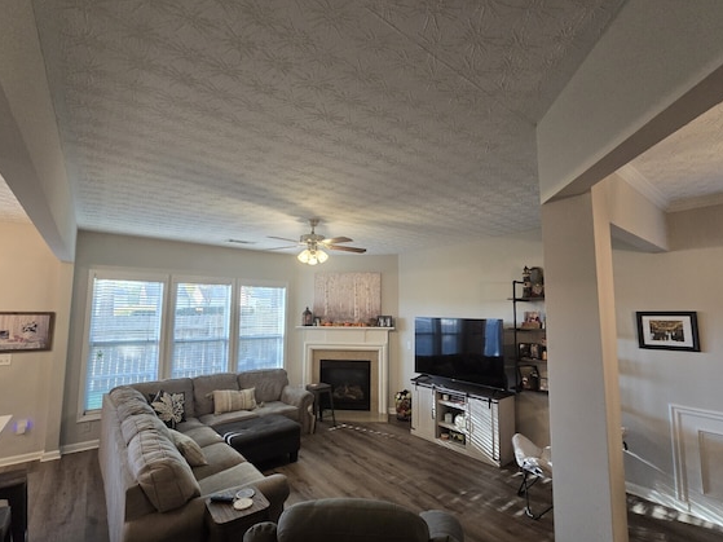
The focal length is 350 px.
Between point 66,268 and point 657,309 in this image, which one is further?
point 66,268

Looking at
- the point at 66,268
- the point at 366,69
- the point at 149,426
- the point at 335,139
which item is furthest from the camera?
the point at 66,268

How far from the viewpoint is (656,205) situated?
2955 mm

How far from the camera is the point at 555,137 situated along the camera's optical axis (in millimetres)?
1702

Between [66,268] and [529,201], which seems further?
[66,268]

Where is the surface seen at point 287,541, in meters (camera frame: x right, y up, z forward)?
(-0.31, -1.13, 1.44)

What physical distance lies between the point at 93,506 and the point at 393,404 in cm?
395

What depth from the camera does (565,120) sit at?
5.23 feet

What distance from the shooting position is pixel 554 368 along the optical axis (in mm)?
1884

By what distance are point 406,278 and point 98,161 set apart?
14.6 feet

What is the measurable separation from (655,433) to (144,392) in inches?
214

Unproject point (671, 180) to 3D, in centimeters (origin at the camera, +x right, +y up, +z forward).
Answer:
(231, 67, 258)

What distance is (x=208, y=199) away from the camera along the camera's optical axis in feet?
10.6

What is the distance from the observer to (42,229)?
8.70 ft

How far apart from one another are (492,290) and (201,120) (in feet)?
13.0

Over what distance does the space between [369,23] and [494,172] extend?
5.34 ft

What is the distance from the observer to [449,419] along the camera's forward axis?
460cm

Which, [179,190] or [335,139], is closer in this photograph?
[335,139]

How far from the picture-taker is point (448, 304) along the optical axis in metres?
5.24

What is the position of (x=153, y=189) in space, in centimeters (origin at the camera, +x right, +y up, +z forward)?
(-175, 68, 298)

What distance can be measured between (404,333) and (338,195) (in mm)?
3381

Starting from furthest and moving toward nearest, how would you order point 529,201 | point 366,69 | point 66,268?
point 66,268 → point 529,201 → point 366,69

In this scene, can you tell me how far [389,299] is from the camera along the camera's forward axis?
20.0 ft
